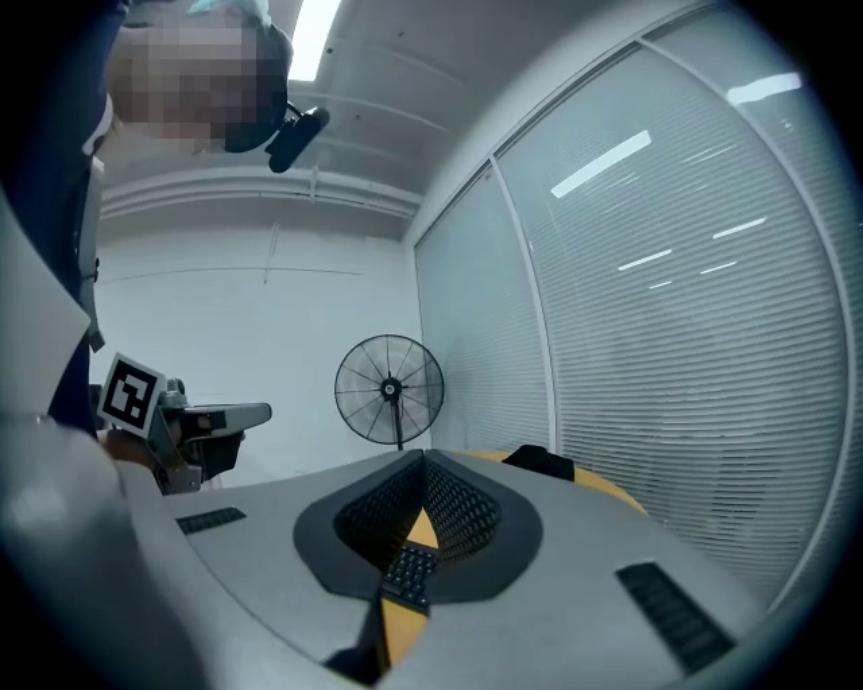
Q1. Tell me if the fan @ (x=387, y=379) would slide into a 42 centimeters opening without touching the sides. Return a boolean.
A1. False

